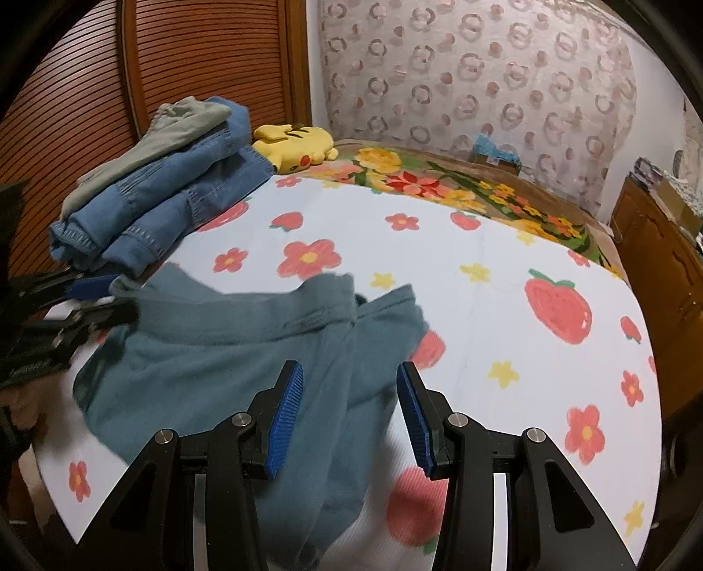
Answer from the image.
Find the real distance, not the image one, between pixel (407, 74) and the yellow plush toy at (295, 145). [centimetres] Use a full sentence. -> The real-world distance between pixel (407, 74) and the yellow plush toy at (295, 145) is approximately 132.0 cm.
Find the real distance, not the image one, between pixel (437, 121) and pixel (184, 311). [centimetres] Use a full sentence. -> The real-world distance between pixel (437, 121) and pixel (184, 311) is approximately 208.7 cm.
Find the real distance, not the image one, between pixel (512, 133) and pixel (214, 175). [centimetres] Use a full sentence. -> The real-world distance between pixel (512, 133) and pixel (214, 175) is approximately 196.2 cm.
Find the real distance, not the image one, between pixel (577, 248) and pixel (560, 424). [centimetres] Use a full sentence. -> The real-world distance between pixel (577, 248) and pixel (560, 424) is approximately 101.3 cm.
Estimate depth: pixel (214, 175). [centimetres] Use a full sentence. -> The z-distance from the camera to pixel (214, 175) is 28.7 cm.
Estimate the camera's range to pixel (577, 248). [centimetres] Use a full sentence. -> In this image, the depth of pixel (577, 248) is roughly 77.4 cm.
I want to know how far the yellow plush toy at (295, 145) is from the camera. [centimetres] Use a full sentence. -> The camera's distance to the yellow plush toy at (295, 145) comes out to 91.1 cm.
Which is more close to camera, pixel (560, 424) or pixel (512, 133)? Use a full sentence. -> Comparing how far pixel (560, 424) and pixel (512, 133) are from the camera, the nearer is pixel (560, 424).
